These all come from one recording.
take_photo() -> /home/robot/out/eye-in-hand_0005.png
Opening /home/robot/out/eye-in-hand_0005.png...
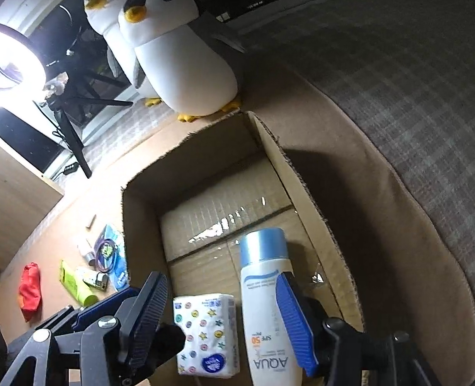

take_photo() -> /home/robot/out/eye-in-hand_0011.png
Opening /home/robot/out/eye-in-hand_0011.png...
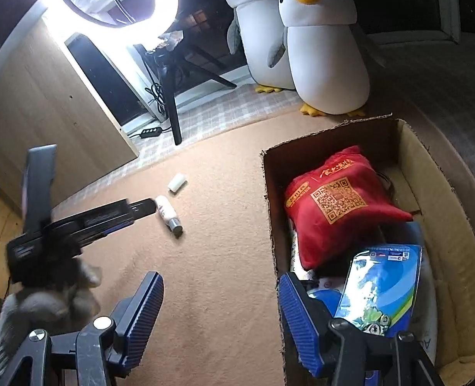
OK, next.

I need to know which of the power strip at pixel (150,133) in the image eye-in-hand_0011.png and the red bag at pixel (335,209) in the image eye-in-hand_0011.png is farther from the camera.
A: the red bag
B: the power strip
B
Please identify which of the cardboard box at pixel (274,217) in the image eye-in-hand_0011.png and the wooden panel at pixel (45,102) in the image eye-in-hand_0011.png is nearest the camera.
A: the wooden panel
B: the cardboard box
B
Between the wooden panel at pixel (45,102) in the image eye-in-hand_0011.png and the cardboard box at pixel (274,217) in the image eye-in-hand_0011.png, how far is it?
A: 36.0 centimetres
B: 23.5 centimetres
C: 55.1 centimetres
C
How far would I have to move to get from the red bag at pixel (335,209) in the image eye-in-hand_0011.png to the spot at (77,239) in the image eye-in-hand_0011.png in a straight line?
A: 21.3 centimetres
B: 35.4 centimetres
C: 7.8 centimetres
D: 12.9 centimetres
A
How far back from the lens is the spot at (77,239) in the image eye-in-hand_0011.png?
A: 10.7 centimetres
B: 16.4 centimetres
B
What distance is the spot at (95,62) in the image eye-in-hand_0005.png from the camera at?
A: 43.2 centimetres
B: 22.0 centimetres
A
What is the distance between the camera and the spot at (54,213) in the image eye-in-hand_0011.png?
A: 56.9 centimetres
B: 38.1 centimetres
A
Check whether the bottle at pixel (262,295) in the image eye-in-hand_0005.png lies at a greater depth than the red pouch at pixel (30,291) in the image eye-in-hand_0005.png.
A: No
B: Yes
A
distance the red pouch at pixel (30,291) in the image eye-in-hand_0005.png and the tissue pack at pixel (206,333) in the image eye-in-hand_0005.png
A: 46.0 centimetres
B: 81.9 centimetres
A
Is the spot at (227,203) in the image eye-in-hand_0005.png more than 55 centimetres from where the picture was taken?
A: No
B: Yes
A
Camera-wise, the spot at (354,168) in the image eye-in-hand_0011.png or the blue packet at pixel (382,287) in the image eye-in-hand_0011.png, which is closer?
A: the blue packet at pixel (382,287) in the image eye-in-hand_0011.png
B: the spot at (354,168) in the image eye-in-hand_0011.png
A
